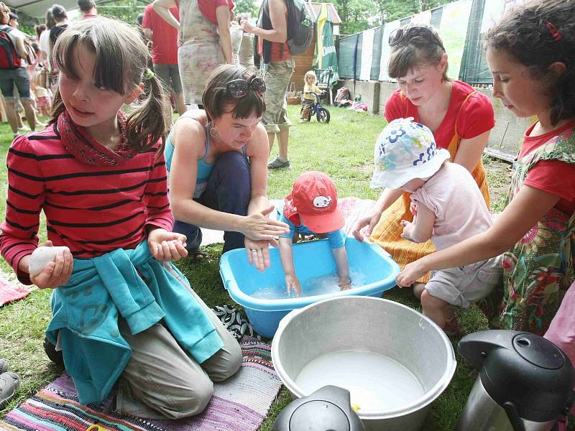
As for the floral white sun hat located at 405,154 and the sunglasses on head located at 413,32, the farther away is the sunglasses on head.
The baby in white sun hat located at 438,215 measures 0.2 m across.
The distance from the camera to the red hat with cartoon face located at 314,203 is 1.6 m.
